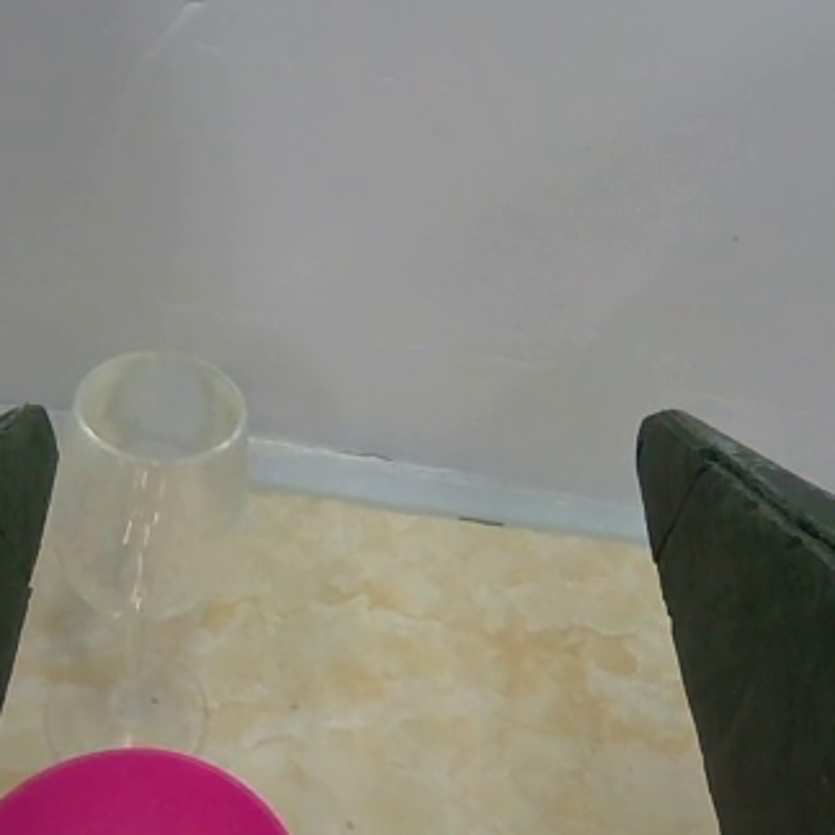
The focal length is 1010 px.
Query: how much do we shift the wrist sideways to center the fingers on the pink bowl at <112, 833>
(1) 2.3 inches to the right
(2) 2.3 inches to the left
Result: 2
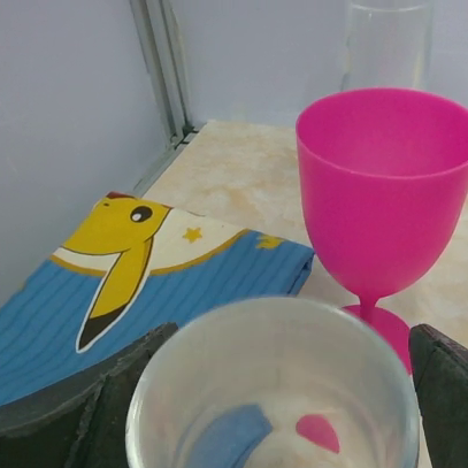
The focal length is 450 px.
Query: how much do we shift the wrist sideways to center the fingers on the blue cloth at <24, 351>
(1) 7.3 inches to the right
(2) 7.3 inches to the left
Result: 2
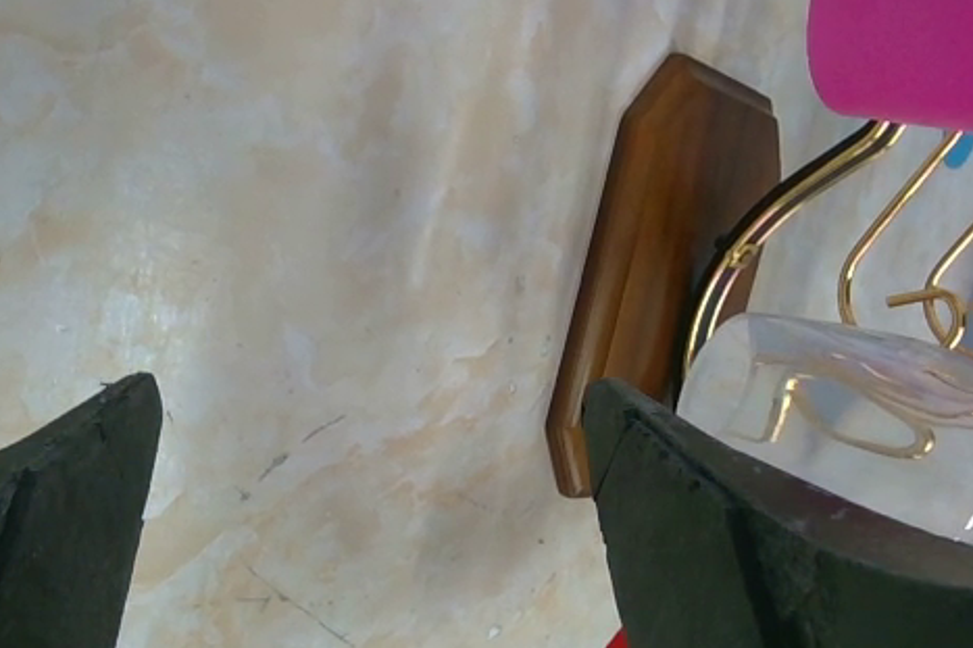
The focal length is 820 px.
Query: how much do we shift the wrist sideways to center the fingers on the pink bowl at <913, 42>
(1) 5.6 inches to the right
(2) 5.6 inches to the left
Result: 1
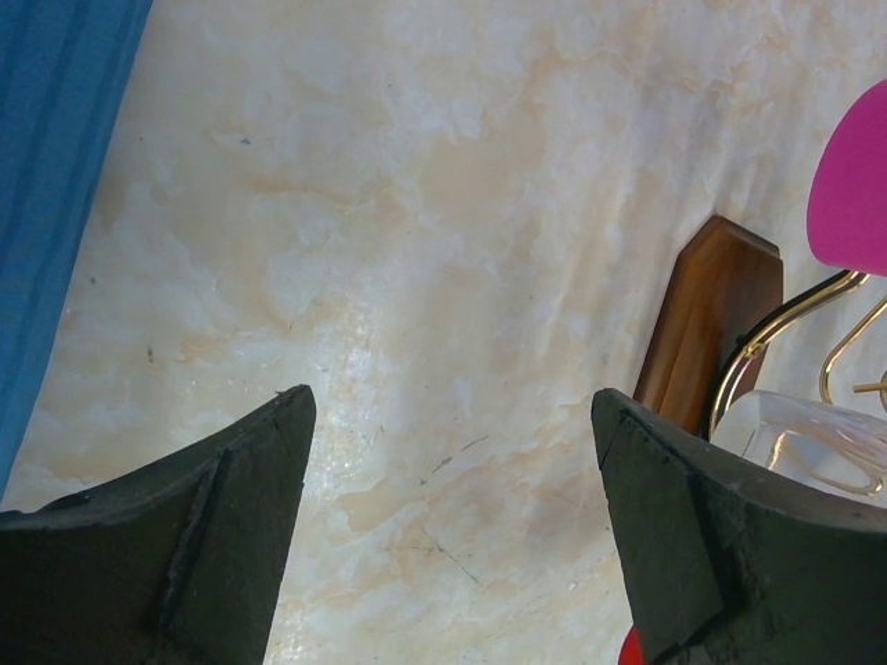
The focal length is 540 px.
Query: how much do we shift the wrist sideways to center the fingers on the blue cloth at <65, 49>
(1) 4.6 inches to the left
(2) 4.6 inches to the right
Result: 1
